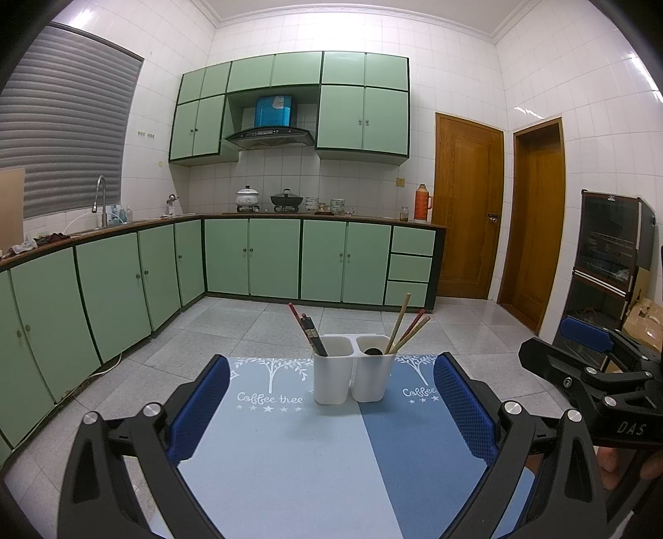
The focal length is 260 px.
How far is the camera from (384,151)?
6.209ft

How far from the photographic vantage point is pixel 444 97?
2.037m

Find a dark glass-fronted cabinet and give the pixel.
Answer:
(609,257)

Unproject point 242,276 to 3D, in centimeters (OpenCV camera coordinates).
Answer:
(-80.0, -5.1, 220.0)

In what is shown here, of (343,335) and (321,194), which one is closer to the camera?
(343,335)

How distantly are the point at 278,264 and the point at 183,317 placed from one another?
3.063 feet

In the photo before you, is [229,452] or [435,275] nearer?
[229,452]

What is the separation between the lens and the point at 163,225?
150.3cm

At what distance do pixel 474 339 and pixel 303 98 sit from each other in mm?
2684

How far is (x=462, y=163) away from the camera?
2251mm

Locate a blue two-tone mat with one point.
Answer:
(290, 464)

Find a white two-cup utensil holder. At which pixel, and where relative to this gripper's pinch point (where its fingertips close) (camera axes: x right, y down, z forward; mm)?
(353, 379), offset (43, 152, 329)

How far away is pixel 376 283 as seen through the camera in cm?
213.2

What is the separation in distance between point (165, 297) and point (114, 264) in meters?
0.580

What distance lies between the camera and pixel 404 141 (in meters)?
1.849

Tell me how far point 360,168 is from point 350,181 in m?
0.169

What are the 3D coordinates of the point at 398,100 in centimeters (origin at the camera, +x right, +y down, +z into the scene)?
(58.5, -157.2, 173.6)

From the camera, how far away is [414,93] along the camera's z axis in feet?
6.751

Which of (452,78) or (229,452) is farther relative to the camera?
(452,78)

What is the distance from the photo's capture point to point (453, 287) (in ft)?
8.717
